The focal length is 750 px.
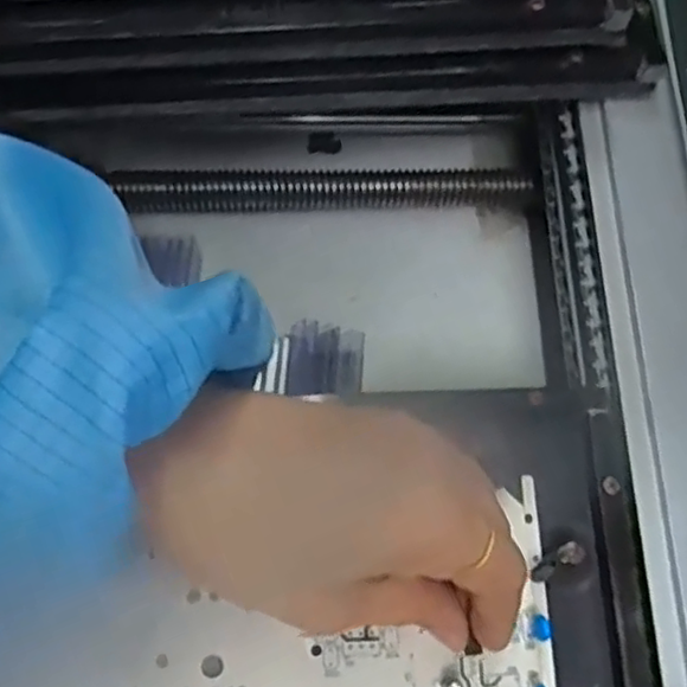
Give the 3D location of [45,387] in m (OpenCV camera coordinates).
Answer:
(-0.066, 0.010, 0.171)

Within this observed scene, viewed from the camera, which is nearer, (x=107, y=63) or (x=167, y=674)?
(x=167, y=674)

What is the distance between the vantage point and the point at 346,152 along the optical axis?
18.91 inches

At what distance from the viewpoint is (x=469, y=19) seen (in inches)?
12.43

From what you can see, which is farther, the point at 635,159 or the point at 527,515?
the point at 635,159

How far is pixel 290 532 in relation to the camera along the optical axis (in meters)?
0.208

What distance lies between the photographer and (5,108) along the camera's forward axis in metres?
0.336

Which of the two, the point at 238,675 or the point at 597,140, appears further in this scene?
the point at 597,140

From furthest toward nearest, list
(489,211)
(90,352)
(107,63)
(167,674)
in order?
(489,211) → (107,63) → (167,674) → (90,352)

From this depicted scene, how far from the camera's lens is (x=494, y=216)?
0.461 m

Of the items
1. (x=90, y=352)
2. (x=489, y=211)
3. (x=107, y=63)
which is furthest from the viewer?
(x=489, y=211)

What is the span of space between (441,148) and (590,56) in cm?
15.2

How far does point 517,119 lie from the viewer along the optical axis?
1.496ft

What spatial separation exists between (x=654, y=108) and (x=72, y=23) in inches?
9.94

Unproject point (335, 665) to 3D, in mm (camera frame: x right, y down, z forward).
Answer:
(-3, 117, 270)

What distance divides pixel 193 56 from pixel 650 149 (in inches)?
8.04

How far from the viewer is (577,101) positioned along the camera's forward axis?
350mm

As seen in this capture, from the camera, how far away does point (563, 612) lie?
10.75 inches

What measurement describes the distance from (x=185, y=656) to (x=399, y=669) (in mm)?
78

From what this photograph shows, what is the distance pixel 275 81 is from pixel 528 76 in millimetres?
111

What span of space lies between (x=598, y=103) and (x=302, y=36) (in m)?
0.138

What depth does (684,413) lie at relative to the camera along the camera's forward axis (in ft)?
0.967

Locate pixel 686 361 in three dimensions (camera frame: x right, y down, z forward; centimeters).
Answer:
(14.0, 0.8, 30.3)
